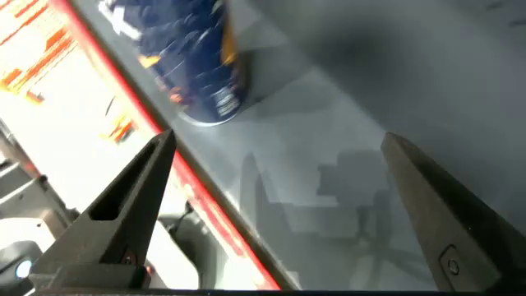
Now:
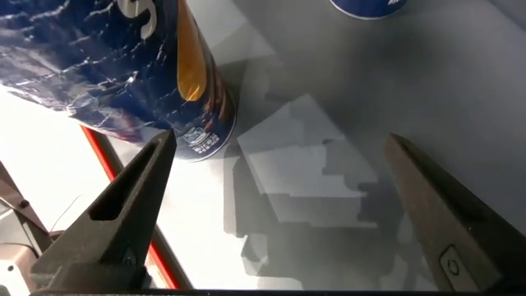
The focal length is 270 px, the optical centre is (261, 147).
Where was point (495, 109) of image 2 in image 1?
[429, 58]
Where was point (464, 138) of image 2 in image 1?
[409, 79]
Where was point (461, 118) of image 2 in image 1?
[405, 66]
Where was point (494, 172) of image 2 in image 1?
[432, 101]
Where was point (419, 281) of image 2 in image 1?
[383, 181]
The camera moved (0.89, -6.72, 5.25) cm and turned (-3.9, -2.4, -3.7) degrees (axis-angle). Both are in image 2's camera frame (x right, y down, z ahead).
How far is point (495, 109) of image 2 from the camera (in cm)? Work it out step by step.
Same point in image 1: (429, 58)
Lens distortion: small
With the camera's turn undone = (429, 58) rotated by (3.9, 2.4, 3.7) degrees = (456, 46)
Shift in y = 46 − 109 = -63 px
Pixels from centre = 46 − 147 = -101 px
Depth = (focal length × move down − pixels from centre × move ahead) ÷ shift = (270 × (-6.72) − (-101) × 5.25) ÷ (-63) = (-1814.4 − (-530.25)) ÷ (-63) = -1284.15 ÷ (-63) = 20.4 cm
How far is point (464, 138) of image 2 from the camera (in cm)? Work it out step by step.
Same point in image 1: (409, 79)
Lens distortion: small
With the camera's turn undone = (409, 79) rotated by (3.9, 2.4, 3.7) degrees = (432, 68)
Shift in y = 68 − 138 = -70 px
Pixels from centre = 68 − 147 = -79 px
Depth = (focal length × move down − pixels from centre × move ahead) ÷ shift = (270 × (-6.72) − (-79) × 5.25) ÷ (-70) = (-1814.4 − (-414.75)) ÷ (-70) = -1399.65 ÷ (-70) = 20.0 cm
